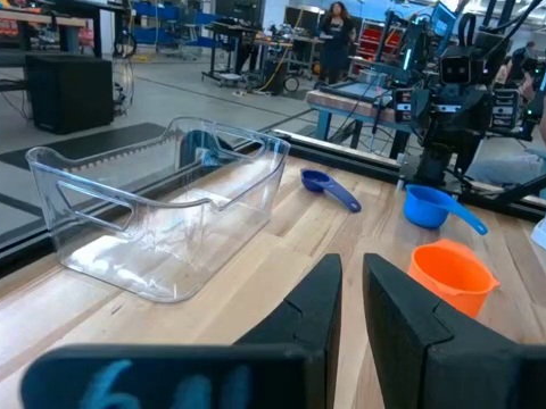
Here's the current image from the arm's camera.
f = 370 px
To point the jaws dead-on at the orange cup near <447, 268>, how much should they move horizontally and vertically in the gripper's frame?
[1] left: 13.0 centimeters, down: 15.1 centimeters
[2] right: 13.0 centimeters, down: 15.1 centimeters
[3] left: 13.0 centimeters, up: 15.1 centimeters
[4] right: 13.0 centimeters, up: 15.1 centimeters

[2] right: 13.0 centimeters, down: 15.1 centimeters

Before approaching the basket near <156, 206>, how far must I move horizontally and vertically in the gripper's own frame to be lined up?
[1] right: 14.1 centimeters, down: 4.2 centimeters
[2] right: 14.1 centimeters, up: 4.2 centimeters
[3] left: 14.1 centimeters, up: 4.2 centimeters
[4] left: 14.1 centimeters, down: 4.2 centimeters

[4] left: 14.1 centimeters, down: 4.2 centimeters

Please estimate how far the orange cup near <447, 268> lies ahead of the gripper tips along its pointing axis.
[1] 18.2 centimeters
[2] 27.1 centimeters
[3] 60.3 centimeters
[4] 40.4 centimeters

[2] 27.1 centimeters

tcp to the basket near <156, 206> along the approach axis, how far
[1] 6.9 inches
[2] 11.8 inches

[1] 6.9 inches

